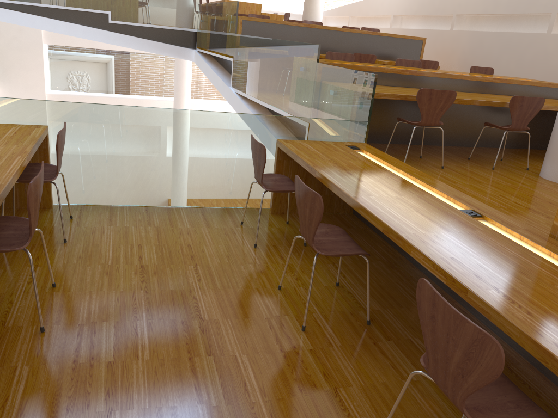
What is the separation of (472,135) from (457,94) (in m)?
0.79

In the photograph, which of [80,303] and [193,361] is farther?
[80,303]

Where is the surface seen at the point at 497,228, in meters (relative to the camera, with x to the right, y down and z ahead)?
(1.06, 0.10, 2.34)

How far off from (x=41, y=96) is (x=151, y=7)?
5.58m

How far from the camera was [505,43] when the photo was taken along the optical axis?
7.36 m

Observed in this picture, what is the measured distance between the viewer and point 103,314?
2.35 meters

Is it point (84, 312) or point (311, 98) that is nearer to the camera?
point (84, 312)

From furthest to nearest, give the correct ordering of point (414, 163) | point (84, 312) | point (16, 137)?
point (414, 163)
point (16, 137)
point (84, 312)

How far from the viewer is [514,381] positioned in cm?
218

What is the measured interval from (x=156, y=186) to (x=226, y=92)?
4.11m

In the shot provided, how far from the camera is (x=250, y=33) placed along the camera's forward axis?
23.6 ft

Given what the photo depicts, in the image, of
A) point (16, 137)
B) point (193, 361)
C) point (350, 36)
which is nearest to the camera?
point (193, 361)

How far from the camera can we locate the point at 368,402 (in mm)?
1953

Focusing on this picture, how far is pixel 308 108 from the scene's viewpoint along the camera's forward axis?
4939mm

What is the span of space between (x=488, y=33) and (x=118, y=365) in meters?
7.78

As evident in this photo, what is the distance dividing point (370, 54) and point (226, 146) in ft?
13.7

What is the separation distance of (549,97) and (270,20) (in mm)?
3941

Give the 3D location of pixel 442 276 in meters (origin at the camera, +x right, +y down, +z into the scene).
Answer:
(0.61, 0.25, 1.80)

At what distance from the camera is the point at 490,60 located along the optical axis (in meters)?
7.67

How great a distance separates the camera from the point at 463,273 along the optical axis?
177 centimetres

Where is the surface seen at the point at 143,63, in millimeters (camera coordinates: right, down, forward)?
(-3826, -4119, 13654)

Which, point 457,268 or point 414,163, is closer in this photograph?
point 457,268

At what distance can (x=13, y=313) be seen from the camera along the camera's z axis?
2.28 m
